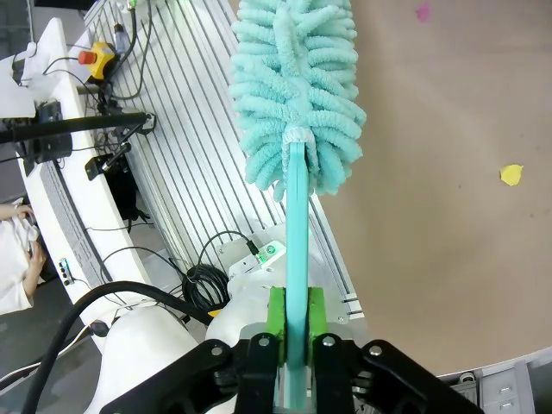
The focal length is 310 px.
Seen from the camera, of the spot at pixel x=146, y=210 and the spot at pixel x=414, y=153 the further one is the spot at pixel x=146, y=210.
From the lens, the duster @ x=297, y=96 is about 12.3 cm away.
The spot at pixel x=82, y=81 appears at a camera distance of 69.3 cm.
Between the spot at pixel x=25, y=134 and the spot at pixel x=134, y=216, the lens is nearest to the spot at pixel x=25, y=134.
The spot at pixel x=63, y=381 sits 133.2 cm from the camera.
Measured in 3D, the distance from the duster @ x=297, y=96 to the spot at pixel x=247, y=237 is 53.0 cm.
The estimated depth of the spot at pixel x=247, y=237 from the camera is 63.9 cm.
